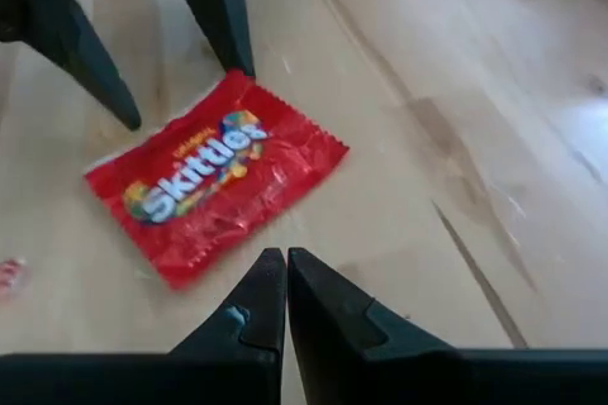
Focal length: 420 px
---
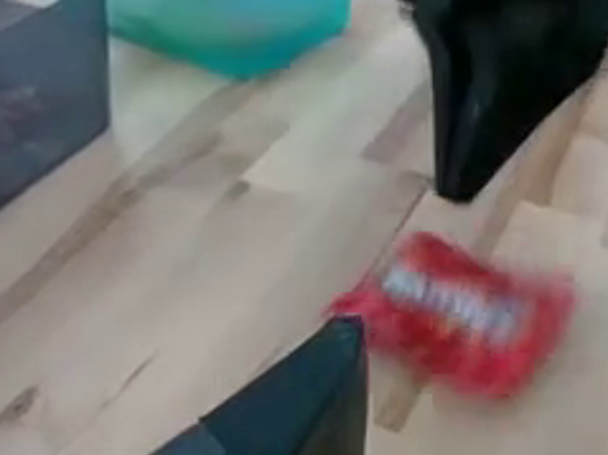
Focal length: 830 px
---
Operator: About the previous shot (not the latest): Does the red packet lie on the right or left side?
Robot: left
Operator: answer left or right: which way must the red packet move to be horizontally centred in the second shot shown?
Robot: left
